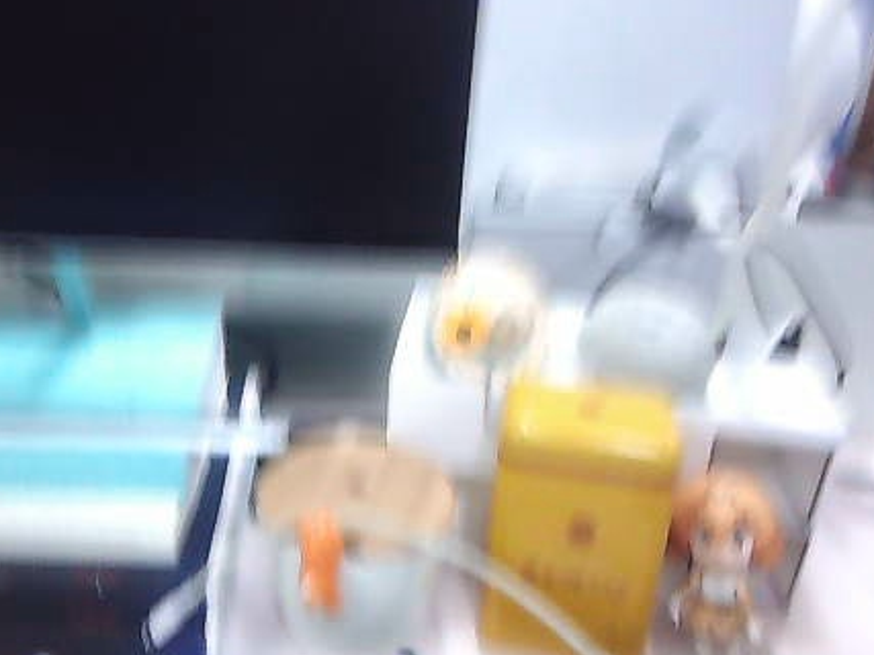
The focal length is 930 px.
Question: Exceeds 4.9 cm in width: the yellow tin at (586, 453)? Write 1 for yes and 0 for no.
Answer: 1

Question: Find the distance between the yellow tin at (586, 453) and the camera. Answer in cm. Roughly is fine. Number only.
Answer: 45

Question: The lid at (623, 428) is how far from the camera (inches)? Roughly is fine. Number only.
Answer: 18

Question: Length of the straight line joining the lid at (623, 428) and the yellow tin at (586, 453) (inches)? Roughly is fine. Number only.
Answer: 1

